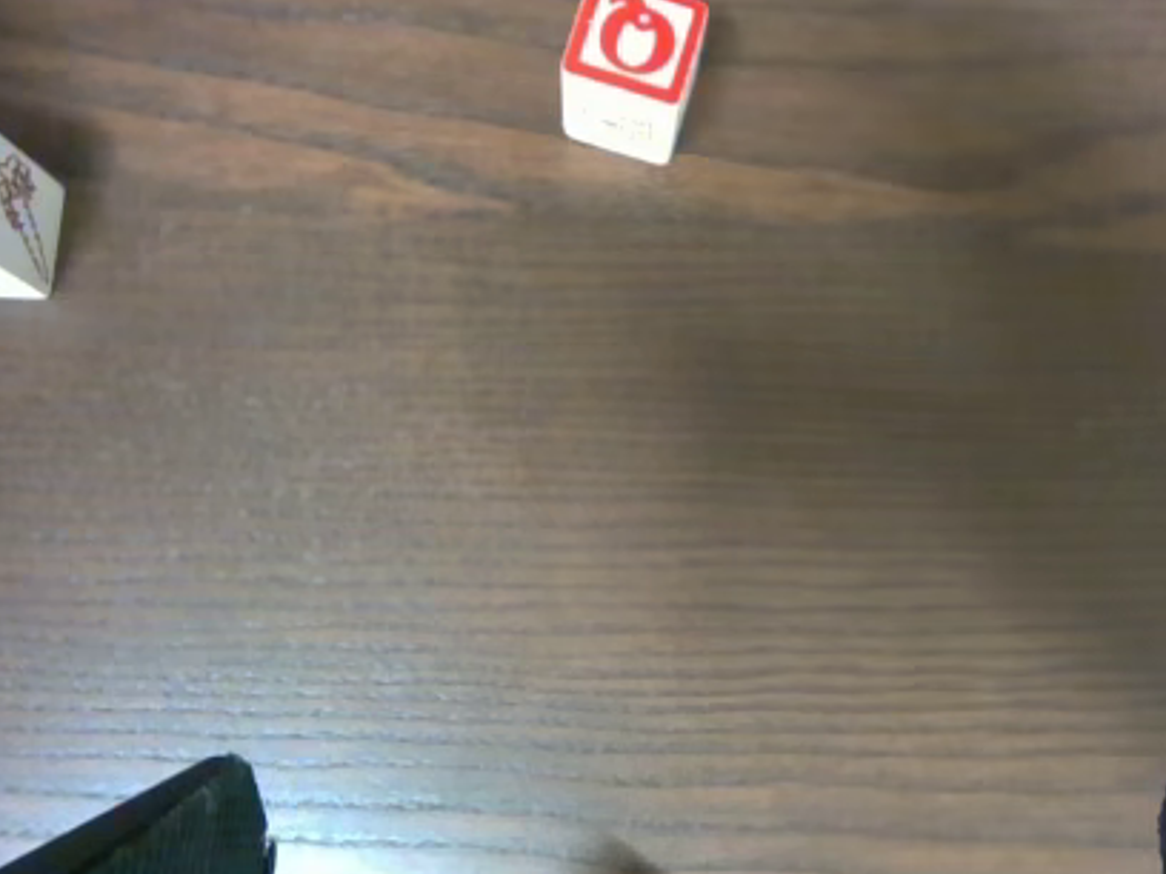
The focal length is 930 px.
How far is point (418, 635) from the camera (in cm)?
22.4
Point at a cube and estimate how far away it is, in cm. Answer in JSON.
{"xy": [635, 38], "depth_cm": 22.1}
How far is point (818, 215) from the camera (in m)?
0.252
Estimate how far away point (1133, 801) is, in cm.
23.9
